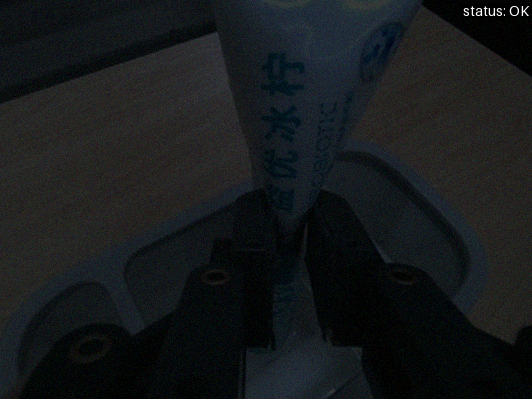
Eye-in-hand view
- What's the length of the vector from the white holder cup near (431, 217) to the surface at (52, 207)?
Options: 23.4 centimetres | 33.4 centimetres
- 23.4 centimetres
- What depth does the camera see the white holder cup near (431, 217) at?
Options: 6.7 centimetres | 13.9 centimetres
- 13.9 centimetres
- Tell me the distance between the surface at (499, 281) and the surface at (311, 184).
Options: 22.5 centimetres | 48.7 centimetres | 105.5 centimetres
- 22.5 centimetres
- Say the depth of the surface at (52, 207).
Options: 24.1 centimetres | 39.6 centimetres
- 24.1 centimetres
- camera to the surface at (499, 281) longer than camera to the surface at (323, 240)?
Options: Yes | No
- Yes
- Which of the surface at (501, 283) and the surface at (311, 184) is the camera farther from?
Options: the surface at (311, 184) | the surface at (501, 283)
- the surface at (501, 283)
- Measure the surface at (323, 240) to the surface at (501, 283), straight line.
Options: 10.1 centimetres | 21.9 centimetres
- 21.9 centimetres
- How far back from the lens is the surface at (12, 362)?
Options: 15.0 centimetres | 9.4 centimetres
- 9.4 centimetres
